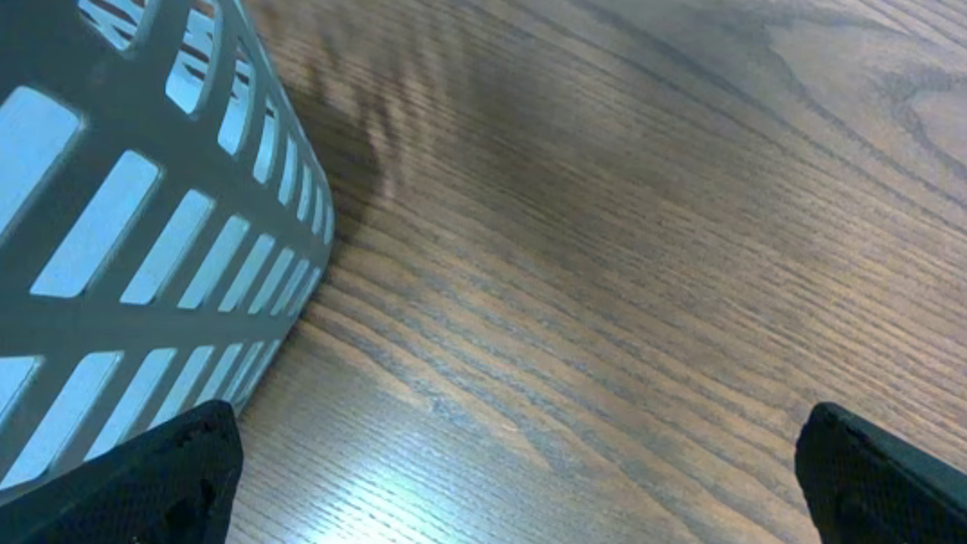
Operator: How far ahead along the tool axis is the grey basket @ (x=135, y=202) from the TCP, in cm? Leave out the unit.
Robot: 1.9
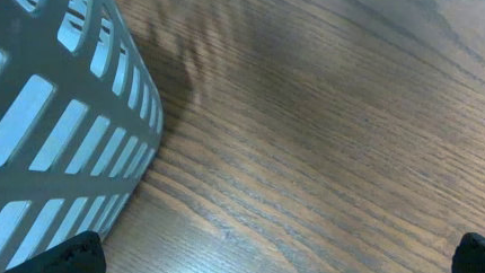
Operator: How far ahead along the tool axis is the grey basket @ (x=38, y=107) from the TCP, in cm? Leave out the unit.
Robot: 2.0
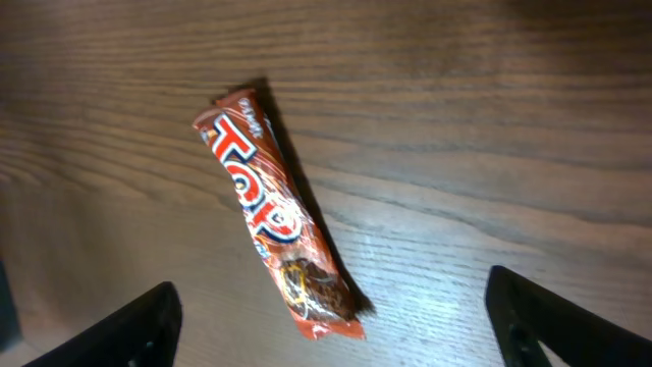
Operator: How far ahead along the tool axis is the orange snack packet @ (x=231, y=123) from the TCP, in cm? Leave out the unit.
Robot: 12.5
